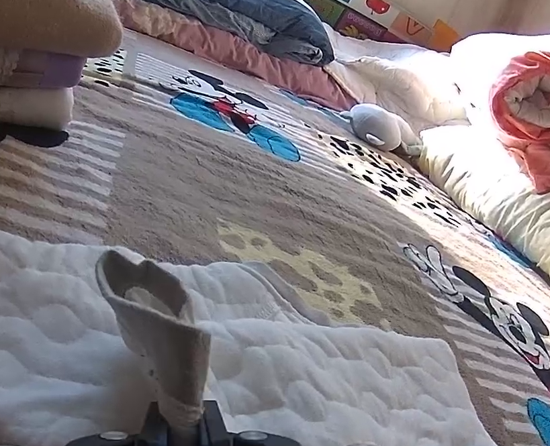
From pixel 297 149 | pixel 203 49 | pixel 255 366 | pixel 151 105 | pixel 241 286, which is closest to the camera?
pixel 255 366

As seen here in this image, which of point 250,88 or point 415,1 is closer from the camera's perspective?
point 250,88

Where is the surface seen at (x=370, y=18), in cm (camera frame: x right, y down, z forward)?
(36.0, -73.1, 166.5)

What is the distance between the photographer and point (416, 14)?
173.0 cm

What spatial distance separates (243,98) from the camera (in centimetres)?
86.3

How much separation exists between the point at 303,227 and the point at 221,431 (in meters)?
0.331

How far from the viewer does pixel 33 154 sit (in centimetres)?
31.6

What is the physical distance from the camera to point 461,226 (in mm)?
788

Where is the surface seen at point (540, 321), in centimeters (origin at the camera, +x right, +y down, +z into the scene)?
(35.3, 11.3, 58.2)

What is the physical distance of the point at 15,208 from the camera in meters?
0.248

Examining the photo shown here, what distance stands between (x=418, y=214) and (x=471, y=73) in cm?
59.8

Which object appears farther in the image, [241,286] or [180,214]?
[180,214]

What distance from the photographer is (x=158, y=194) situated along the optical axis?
0.351 meters

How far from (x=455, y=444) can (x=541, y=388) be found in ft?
0.833

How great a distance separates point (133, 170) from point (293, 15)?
3.264 ft

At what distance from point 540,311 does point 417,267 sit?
0.869ft

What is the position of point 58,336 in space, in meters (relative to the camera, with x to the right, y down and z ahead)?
(-0.081, 0.042, 0.172)

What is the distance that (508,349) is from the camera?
44.7 centimetres

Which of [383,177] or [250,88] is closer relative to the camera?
[383,177]

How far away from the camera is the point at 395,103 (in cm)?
127.6

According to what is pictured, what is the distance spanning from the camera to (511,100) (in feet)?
2.863

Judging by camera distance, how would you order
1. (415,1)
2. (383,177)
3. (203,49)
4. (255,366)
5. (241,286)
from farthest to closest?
(415,1), (203,49), (383,177), (241,286), (255,366)

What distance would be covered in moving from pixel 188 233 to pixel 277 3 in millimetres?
1048
